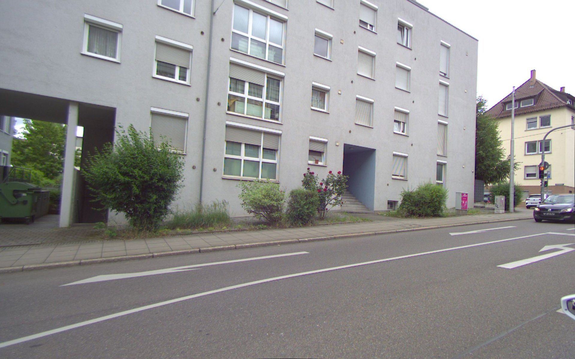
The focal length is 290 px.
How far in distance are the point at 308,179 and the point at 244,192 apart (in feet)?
10.8

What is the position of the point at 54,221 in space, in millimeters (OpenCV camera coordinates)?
(-8950, 1452, 11211)

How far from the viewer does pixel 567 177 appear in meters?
34.4

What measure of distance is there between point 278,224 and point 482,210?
14695 millimetres

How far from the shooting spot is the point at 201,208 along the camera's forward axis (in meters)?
10.4

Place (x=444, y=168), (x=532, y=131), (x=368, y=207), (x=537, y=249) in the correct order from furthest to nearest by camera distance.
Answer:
(x=532, y=131)
(x=444, y=168)
(x=368, y=207)
(x=537, y=249)

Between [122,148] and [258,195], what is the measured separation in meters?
4.51

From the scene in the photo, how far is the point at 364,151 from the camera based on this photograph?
18.1 meters

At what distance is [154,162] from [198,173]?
3.37 metres

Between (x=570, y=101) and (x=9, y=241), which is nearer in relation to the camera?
(x=9, y=241)

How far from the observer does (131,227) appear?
8987 millimetres

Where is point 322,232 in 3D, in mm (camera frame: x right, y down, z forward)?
(1136, 1645, 10018)

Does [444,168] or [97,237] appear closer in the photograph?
[97,237]

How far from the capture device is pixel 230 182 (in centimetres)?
1295

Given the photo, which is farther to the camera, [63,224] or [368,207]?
[368,207]

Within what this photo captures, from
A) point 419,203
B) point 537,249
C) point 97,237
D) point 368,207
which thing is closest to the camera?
point 537,249

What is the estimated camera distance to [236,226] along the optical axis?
10.4 meters

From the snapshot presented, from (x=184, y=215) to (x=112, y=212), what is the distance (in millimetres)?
2315

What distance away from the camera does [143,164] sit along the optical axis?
8.63 metres

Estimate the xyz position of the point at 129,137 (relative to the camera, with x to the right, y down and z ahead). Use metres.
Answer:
(-4.79, -1.28, 8.84)

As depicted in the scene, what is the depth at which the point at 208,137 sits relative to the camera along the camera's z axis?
40.8 feet

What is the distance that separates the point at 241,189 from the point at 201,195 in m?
1.79

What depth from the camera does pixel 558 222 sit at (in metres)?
13.4
